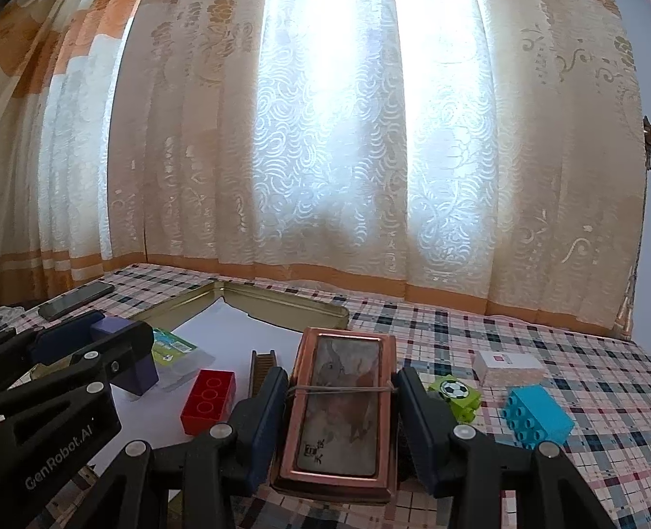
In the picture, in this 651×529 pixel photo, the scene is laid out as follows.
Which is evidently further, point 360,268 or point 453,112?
point 360,268

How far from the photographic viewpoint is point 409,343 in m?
0.363

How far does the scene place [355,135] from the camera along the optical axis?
45.4 cm

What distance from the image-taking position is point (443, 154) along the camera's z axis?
416 millimetres

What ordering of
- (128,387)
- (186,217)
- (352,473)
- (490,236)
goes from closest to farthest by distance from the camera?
(352,473) → (128,387) → (490,236) → (186,217)

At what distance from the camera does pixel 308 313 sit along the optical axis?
0.358 meters

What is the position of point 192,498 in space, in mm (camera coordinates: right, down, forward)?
(-31, 50, 45)

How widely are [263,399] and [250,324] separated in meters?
0.296

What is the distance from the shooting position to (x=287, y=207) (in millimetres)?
525

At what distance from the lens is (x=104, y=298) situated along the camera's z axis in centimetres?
42.6

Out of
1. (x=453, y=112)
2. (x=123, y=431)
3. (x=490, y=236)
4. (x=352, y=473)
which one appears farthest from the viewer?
(x=490, y=236)

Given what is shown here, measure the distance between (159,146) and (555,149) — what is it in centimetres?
76.0

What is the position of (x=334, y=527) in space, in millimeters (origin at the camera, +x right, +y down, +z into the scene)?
(3, 155, 125)

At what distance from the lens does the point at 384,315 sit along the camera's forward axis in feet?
1.458

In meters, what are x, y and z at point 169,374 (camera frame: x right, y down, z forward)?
(-0.144, 0.096, 0.231)

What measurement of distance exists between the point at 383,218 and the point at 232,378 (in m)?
0.338

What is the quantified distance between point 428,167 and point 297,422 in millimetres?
434

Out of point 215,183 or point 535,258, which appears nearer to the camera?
point 535,258

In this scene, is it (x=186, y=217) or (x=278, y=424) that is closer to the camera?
(x=278, y=424)

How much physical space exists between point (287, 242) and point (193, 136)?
0.297 meters

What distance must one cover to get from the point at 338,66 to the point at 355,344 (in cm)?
48.4

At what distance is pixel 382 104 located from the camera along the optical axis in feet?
1.337

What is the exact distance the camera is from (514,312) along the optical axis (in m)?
0.444
